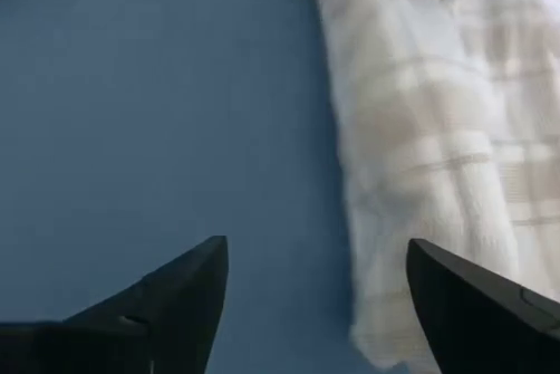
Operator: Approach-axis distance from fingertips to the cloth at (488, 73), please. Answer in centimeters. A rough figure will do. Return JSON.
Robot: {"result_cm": 11}
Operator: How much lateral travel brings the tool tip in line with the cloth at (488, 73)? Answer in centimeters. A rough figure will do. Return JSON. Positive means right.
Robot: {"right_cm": 10}
